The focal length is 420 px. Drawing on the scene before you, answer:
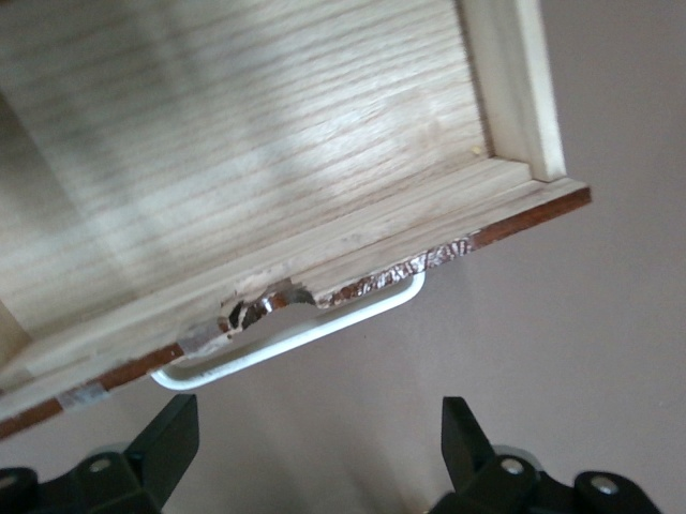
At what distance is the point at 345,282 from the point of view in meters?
0.191

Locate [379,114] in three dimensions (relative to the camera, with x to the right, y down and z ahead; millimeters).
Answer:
(19, -84, 235)

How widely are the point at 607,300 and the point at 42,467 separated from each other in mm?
584

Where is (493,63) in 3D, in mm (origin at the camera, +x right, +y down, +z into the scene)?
(77, -103, 215)

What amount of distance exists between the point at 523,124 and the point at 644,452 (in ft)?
1.640

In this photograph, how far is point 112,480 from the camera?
0.098 metres

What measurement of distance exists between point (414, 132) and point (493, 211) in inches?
2.79

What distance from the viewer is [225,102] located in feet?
0.725

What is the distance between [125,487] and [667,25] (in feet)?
1.635

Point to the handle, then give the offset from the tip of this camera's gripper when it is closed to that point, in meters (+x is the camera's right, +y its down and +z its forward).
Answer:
[288, 337], offset (-0.022, -0.019, 0.071)

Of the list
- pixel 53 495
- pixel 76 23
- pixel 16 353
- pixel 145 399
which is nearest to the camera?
pixel 53 495

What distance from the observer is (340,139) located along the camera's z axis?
0.772ft

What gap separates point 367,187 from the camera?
0.805 ft

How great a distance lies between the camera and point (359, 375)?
41.5 cm

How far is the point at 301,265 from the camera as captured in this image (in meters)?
0.215

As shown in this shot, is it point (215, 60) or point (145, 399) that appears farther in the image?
point (145, 399)

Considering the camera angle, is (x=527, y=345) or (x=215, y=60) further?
(x=527, y=345)

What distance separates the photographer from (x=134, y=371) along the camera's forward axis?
187 millimetres
